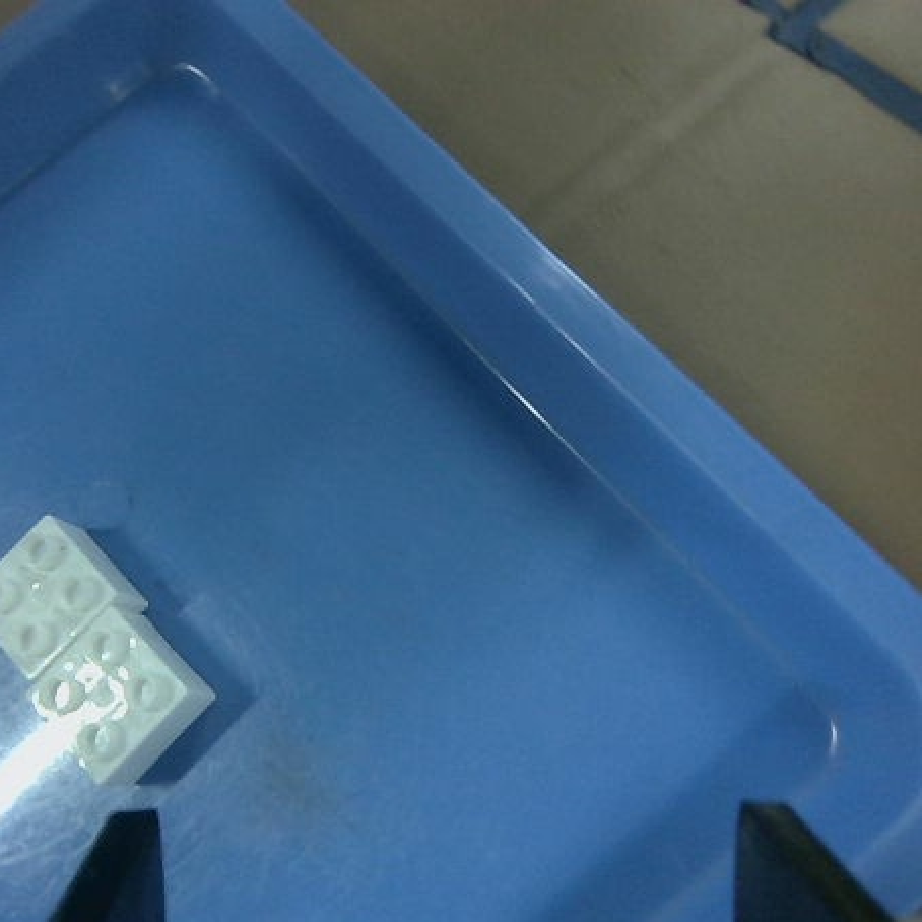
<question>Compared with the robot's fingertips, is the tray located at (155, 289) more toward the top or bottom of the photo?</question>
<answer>top</answer>
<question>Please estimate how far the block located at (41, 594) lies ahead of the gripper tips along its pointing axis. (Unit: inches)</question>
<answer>3.5 in</answer>
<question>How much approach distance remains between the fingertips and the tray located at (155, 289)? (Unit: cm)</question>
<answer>13.9 cm</answer>
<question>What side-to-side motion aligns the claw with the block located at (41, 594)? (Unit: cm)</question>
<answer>left: 9.9 cm</answer>
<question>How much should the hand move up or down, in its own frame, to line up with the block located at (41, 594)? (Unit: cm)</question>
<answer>up: 2.3 cm</answer>
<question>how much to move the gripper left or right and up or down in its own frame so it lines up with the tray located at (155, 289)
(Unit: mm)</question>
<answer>left: 79 mm, then up: 107 mm</answer>
